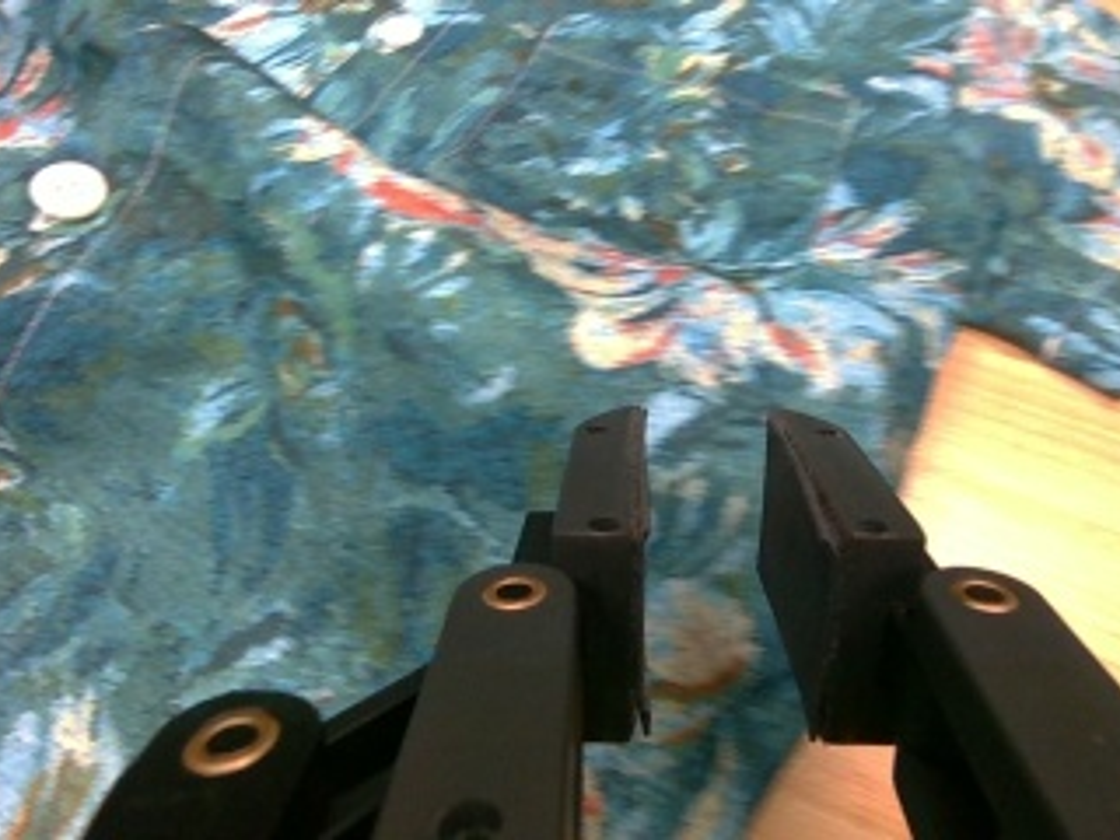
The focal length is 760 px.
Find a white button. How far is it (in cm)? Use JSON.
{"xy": [64, 187], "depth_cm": 20.2}
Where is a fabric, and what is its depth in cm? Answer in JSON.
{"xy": [484, 218], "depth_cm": 20.2}
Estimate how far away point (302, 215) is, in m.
0.201
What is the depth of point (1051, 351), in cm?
18.8
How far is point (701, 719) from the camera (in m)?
0.141
